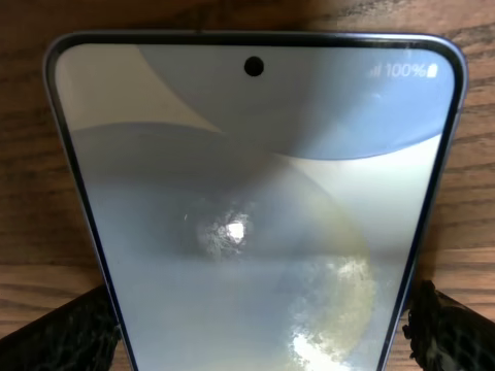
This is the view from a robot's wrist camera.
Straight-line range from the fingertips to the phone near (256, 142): 5.0 cm.
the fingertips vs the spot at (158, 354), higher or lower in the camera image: Higher.
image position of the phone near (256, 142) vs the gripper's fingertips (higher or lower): Higher.
